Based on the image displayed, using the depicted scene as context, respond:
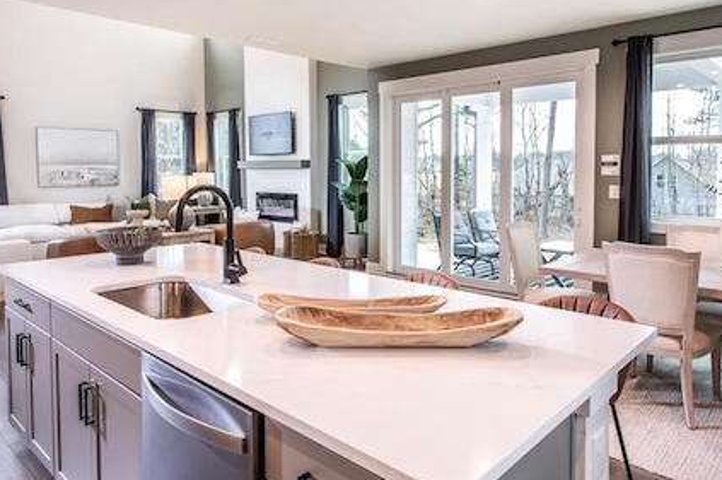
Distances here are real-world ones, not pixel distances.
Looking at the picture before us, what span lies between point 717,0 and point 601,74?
969 mm

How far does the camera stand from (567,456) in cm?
120

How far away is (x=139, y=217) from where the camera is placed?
6837mm

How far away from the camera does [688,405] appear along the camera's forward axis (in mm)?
2606

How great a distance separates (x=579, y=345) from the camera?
135cm

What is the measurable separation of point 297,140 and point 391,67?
7.31ft

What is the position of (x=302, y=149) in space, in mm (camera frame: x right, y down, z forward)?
(-837, -1351, 7539)

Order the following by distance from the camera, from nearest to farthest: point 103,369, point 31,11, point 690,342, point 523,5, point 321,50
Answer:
1. point 103,369
2. point 690,342
3. point 523,5
4. point 321,50
5. point 31,11

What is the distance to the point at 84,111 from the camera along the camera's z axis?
8512mm

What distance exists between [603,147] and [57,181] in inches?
313

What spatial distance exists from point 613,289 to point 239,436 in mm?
2344

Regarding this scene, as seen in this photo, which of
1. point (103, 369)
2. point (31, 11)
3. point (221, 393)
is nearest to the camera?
point (221, 393)

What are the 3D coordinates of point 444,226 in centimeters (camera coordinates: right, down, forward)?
(94, -17, 567)

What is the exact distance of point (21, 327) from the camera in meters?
2.39

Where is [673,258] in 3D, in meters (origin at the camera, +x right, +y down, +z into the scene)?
(1.59, 0.09, 2.54)

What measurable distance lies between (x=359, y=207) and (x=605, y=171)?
3.15m

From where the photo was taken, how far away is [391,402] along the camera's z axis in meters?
1.04

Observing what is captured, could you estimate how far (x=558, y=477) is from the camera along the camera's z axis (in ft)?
3.87

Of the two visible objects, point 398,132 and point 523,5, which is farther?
point 398,132

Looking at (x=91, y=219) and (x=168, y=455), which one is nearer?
(x=168, y=455)

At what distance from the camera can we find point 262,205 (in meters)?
8.40

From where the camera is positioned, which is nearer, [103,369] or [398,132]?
[103,369]

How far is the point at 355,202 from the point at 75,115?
510 centimetres
